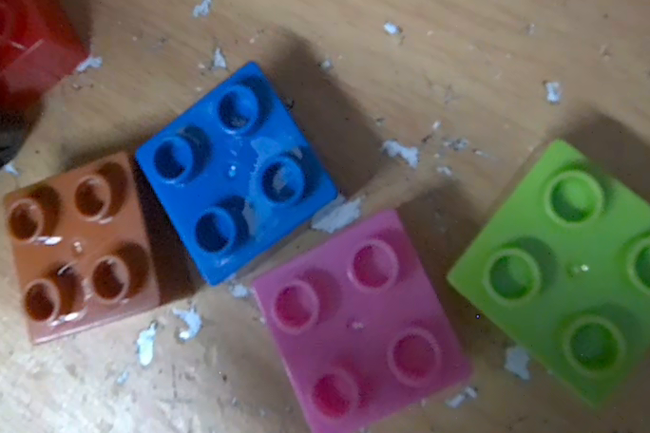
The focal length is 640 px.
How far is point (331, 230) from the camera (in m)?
0.14
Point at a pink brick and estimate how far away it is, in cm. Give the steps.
Position in the image: (355, 318)
Edges: (285, 363), (434, 291)
Span in pixels = √((434 - 285)² + (363 - 291)²) = 165 px
Real span ≈ 3.0 cm
Depth = focal length × real span / span in pixels = 640 × 3.0 / 165 = 11.6 cm
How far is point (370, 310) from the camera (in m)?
0.12
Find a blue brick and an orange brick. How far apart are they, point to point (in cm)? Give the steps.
Blue brick: pixel (241, 183), depth ≈ 12.7 cm
Orange brick: pixel (76, 223), depth ≈ 13.5 cm
Gap across the image ≈ 3.6 cm
Depth gap = 13.5 - 12.7 = 0.8 cm
Total distance = √(gap across the image² + depth gap²) = √(3.6² + 0.8²) = 3.7 cm
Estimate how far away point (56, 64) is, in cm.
15.6
